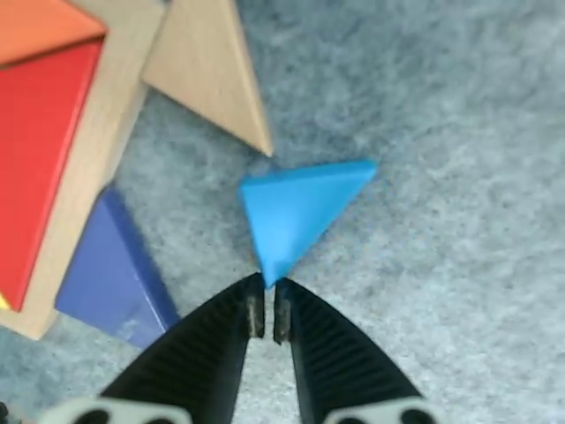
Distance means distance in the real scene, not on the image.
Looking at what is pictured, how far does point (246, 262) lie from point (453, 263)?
6.1 centimetres

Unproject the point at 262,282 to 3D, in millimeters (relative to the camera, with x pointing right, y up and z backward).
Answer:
(-9, -20, -117)

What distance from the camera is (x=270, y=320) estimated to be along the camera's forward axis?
5.25 inches

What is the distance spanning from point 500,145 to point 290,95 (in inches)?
2.08

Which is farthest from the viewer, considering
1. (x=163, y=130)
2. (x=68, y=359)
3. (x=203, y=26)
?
(x=68, y=359)

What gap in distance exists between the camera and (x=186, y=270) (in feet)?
0.417

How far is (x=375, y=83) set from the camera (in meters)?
0.094

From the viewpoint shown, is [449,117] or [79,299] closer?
[449,117]

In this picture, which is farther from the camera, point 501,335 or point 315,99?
point 501,335

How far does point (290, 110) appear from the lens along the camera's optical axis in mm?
100

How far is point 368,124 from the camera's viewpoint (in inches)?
3.90

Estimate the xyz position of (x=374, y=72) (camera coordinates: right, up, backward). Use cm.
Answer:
(1.9, 3.3, -9.3)

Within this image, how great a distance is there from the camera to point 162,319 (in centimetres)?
12.7

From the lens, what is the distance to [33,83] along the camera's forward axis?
0.094 meters

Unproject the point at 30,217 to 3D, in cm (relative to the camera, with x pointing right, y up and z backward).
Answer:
(-7.3, -0.1, -11.1)

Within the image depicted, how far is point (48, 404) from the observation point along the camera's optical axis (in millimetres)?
165

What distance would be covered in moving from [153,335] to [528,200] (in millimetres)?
117

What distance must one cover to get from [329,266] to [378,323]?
0.088ft

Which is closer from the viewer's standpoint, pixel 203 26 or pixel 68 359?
pixel 203 26

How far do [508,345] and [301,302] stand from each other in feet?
0.229

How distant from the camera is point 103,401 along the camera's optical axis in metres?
0.073

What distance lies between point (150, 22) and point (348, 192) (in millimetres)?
59

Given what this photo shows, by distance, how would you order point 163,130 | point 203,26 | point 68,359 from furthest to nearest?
1. point 68,359
2. point 163,130
3. point 203,26
